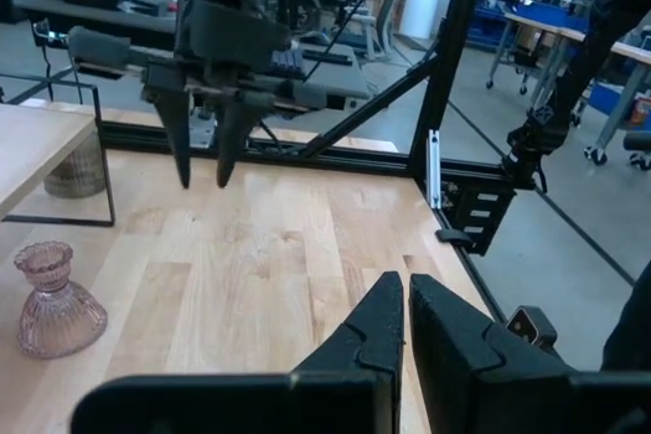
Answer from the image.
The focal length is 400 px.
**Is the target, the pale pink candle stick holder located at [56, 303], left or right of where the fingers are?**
left

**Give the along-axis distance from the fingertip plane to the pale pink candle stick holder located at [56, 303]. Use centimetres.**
20.2

